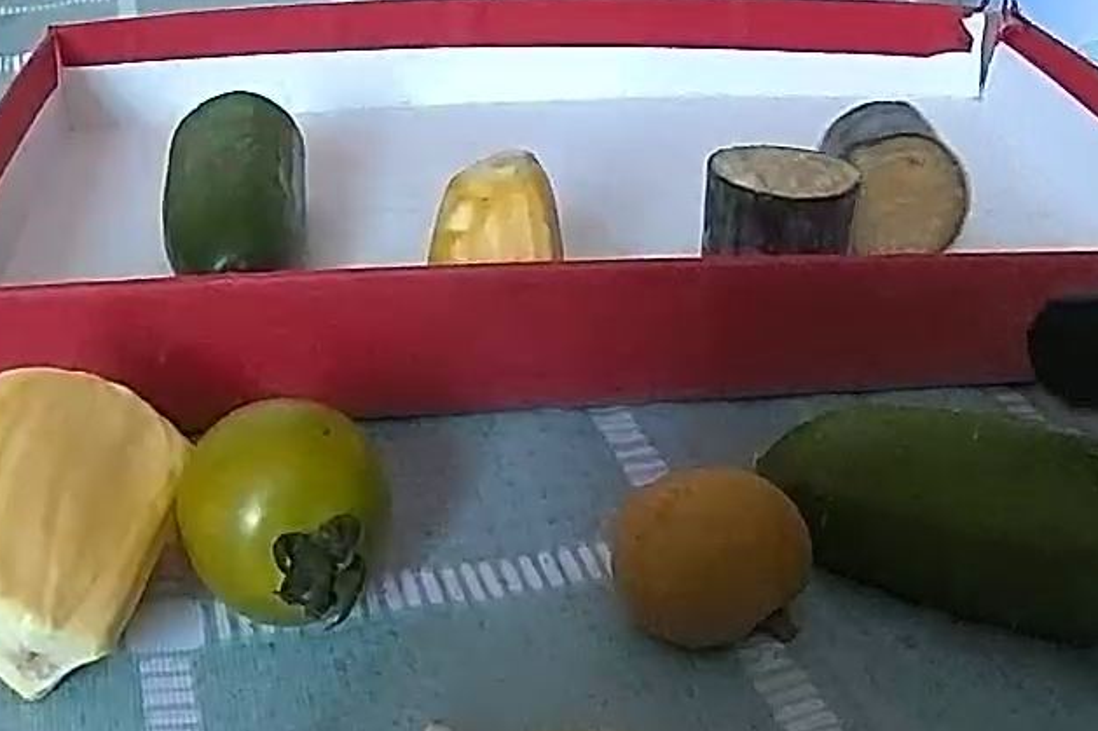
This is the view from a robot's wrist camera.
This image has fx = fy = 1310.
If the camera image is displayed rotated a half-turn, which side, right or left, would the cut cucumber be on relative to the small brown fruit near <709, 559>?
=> left
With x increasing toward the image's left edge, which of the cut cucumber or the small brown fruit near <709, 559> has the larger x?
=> the small brown fruit
